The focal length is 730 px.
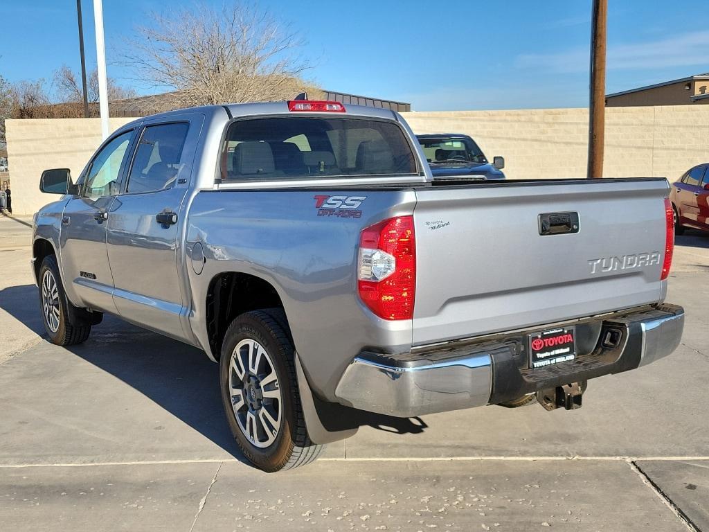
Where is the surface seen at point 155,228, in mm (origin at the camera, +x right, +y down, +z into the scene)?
(-1248, -232, 4598)

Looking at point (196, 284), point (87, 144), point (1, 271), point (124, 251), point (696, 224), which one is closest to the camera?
point (196, 284)

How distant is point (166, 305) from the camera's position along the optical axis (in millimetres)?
4645

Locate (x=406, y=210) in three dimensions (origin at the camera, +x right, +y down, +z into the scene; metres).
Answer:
(0.21, -0.23, 3.00)

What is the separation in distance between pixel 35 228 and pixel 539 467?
5004 millimetres

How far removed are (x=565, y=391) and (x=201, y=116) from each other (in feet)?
8.95

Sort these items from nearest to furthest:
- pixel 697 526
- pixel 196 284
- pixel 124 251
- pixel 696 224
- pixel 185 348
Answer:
pixel 697 526
pixel 196 284
pixel 124 251
pixel 185 348
pixel 696 224

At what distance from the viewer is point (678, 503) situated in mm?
3447

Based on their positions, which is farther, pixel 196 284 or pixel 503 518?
pixel 196 284

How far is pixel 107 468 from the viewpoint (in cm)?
404

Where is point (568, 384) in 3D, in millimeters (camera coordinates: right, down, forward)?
(1044, 575, 3572)

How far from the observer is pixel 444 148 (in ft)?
43.7

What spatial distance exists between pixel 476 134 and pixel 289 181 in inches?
729

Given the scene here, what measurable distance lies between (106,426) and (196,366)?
139 centimetres

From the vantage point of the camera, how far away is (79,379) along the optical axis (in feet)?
18.8

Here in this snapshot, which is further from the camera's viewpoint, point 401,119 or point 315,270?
point 401,119

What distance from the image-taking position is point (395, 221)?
9.84ft

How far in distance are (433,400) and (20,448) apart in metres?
2.70

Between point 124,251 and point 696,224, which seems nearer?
point 124,251

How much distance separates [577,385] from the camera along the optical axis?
3.85 meters

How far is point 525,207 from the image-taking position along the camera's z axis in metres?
3.34

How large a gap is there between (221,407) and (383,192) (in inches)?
101

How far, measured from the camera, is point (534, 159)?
22.4 m
